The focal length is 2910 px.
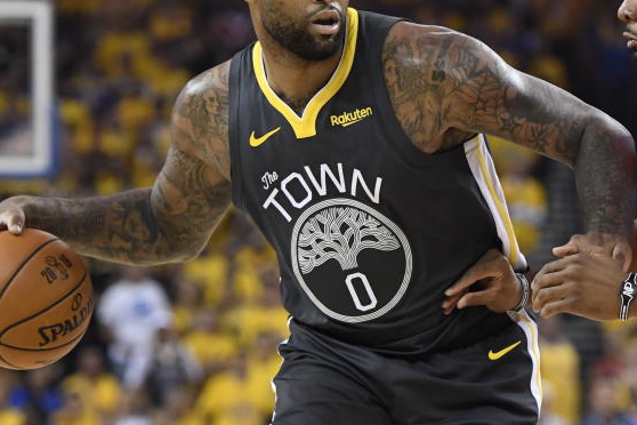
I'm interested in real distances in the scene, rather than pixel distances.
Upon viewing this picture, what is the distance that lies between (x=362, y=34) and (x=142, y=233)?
1272 millimetres

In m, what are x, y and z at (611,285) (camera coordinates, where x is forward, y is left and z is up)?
(7.22, -0.73, -0.18)

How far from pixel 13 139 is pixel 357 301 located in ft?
40.6

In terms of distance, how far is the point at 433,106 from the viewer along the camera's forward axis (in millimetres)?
8260

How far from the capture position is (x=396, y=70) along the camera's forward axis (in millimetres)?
8435

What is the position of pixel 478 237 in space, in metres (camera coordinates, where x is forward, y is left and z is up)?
(8.54, -0.47, -0.07)

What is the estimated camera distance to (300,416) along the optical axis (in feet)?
27.6

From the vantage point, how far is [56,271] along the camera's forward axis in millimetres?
9255

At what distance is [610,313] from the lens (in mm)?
7161

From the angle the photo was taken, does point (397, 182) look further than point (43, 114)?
No

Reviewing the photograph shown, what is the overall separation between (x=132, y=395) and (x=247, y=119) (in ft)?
42.2

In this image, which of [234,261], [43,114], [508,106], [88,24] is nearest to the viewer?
[508,106]

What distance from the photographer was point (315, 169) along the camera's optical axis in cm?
849

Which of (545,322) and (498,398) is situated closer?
(498,398)

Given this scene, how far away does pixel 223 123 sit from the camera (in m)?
8.96

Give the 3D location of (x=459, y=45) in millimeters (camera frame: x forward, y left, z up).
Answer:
(8328, -403, 478)

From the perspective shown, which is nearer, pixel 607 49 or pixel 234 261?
pixel 234 261

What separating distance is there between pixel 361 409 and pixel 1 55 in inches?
519

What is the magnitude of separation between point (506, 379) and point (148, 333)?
15.0 m

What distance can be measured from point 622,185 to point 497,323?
810mm

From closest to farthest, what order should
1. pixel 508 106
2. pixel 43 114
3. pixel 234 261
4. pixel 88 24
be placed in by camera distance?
pixel 508 106, pixel 43 114, pixel 234 261, pixel 88 24

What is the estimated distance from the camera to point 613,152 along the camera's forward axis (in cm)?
822

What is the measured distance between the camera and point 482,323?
866 centimetres
